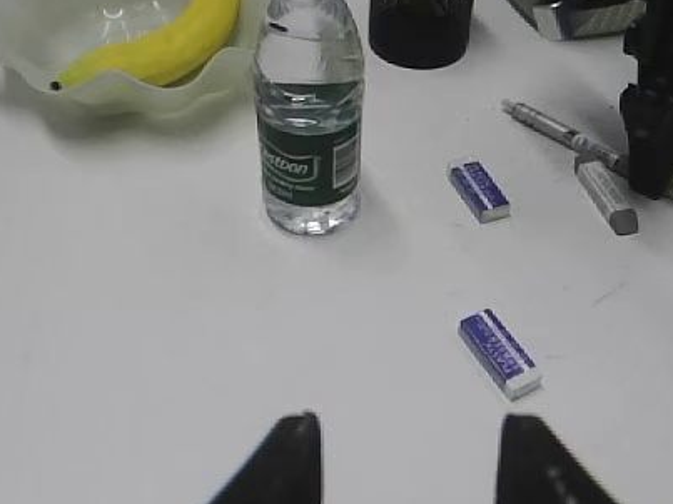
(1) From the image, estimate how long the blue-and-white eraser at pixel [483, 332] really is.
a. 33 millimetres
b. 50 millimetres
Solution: b
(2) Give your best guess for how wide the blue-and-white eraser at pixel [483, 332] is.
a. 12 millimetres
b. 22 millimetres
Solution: b
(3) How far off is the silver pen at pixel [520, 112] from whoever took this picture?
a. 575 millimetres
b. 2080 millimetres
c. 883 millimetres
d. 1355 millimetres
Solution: a
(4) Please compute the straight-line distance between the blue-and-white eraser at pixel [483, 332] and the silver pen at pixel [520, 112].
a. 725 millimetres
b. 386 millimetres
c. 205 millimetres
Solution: c
